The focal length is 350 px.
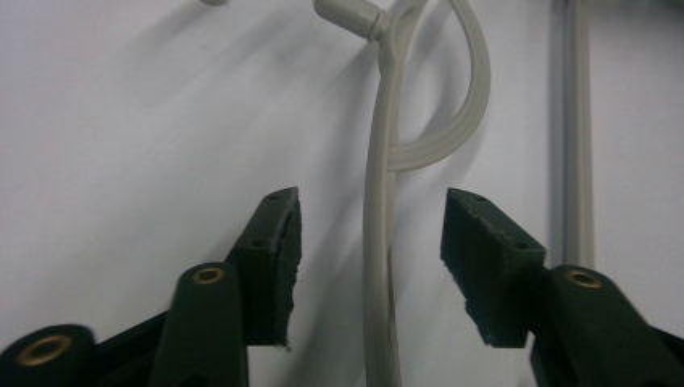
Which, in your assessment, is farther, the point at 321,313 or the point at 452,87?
the point at 452,87

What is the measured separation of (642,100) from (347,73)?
0.16m

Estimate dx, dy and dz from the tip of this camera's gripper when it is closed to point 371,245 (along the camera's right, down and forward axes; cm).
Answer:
(0.1, 1.1, 1.1)

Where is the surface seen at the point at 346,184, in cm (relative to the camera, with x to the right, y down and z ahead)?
(0.1, -0.4, 14.1)

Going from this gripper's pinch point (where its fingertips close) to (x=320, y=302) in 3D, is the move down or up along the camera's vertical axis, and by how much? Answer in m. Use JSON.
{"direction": "down", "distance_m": 0.030}

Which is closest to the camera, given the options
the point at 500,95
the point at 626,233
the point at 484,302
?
the point at 484,302

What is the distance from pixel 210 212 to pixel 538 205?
0.437ft

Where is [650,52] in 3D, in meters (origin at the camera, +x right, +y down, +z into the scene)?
(0.179, -0.082, 0.202)

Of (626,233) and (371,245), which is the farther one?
(626,233)

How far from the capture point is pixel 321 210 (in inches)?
5.31

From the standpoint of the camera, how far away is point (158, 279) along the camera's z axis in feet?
0.38

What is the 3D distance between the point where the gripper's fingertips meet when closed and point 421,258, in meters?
0.03

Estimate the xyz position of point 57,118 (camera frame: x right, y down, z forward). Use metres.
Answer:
(-0.113, -0.030, 0.138)

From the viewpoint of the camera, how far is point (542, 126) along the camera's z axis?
0.17 m

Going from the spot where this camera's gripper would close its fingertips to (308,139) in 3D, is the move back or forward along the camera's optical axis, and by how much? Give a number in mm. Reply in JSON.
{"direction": "forward", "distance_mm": 34}

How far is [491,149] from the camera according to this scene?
0.518 ft

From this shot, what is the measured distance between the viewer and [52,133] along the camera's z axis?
5.32 inches

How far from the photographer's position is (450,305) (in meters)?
0.12

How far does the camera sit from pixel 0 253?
11.4cm

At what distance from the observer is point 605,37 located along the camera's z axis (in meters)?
0.20

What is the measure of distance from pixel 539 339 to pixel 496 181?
9.6 cm

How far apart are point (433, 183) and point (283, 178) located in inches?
2.43

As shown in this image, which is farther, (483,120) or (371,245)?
(483,120)

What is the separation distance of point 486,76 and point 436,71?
0.03 metres

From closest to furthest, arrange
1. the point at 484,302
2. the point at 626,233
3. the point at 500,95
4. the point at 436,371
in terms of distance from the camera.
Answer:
the point at 484,302 → the point at 436,371 → the point at 626,233 → the point at 500,95

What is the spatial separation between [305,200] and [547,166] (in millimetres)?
110

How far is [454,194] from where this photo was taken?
95 millimetres
